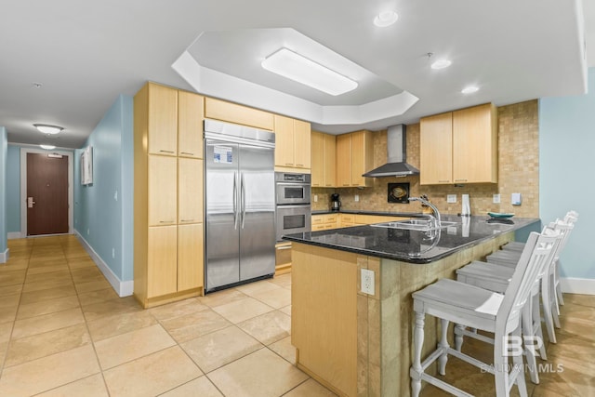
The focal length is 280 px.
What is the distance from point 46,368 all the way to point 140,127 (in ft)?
7.56

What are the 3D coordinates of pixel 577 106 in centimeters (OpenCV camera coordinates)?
(338, -111, 338)

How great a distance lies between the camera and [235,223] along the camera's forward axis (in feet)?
11.6

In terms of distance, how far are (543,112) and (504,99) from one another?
56cm

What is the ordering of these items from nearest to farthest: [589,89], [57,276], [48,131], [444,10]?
1. [444,10]
2. [589,89]
3. [57,276]
4. [48,131]

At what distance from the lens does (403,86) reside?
123 inches

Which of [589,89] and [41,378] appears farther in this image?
[589,89]

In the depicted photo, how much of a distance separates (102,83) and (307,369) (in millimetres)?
3370

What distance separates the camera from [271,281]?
12.7 feet

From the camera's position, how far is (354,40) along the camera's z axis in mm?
2145

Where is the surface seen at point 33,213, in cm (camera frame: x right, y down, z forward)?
(-685, 39, 730)

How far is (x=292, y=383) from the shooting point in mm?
1759

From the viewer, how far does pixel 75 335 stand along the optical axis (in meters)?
2.37

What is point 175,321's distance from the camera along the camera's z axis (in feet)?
8.69

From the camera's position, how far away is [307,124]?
4.46 metres

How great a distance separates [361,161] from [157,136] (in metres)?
3.40

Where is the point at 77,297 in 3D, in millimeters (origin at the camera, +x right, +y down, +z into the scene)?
(-2550, 1143, 3254)

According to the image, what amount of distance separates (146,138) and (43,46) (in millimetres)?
1027

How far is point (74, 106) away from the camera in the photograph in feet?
12.4

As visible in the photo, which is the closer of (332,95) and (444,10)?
(444,10)

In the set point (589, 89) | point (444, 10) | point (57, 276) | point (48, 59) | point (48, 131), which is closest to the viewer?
point (444, 10)

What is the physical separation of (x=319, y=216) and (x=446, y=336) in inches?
118

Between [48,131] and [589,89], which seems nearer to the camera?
[589,89]
